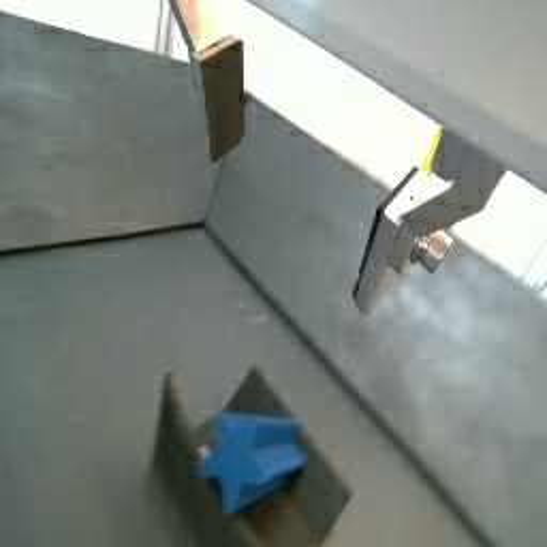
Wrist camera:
### I need the depth offset of pixel x=118, y=148 relative to pixel x=432, y=338, please. Reply in plain English.
Compared with pixel x=432, y=338, pixel x=118, y=148 is farther from the lens by 7.0 cm.

### I'd like the distance from the camera to pixel x=103, y=97. Reply in plain English.
In this image, the depth of pixel x=103, y=97 is roughly 45.0 cm.

### Tell me the distance between the camera and pixel x=242, y=197. Reply in plain English.
The distance from the camera to pixel x=242, y=197 is 54.4 cm.

